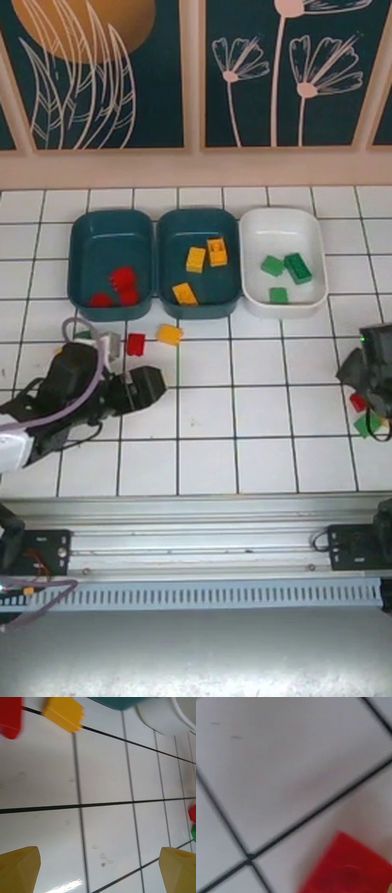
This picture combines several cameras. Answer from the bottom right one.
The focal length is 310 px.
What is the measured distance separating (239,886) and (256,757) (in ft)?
0.23

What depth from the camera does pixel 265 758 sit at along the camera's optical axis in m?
0.17

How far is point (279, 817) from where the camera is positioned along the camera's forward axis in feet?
0.55

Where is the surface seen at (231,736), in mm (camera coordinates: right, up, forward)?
(-36, 34, 177)

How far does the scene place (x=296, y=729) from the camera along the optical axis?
0.556ft

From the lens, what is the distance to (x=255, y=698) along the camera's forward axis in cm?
17.6

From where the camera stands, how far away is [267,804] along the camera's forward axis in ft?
0.56

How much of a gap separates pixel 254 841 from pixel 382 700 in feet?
0.33

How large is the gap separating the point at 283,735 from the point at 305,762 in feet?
0.07

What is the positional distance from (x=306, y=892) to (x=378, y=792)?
6.1 centimetres

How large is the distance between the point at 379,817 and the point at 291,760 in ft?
0.18

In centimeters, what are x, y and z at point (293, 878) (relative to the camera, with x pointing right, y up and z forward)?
(-0.1, -4.4, 16.4)

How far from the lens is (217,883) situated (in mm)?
172

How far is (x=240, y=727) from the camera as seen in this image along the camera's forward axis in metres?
0.18

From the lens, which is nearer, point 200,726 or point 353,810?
point 353,810

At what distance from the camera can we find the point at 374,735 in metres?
0.16

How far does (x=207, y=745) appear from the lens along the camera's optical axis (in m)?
0.18

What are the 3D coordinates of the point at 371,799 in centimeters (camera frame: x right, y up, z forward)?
(3.9, -0.2, 15.9)
